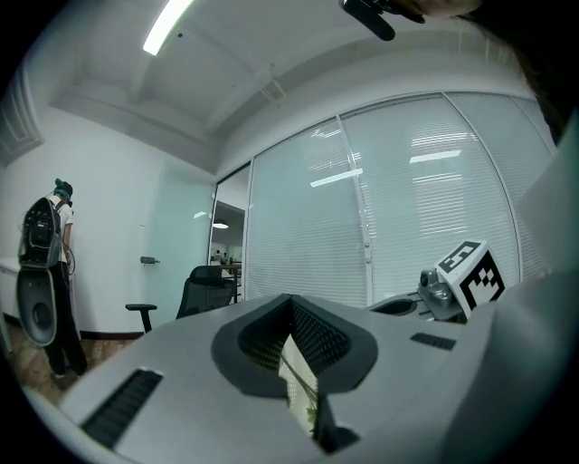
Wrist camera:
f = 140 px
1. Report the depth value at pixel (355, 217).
around 83 centimeters
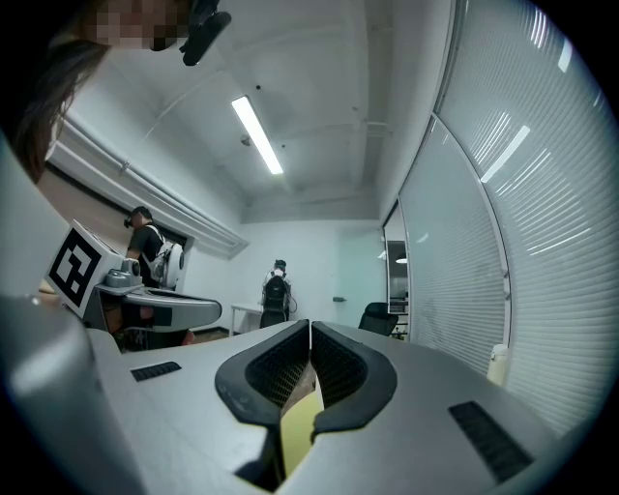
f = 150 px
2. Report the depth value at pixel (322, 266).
around 253 centimeters
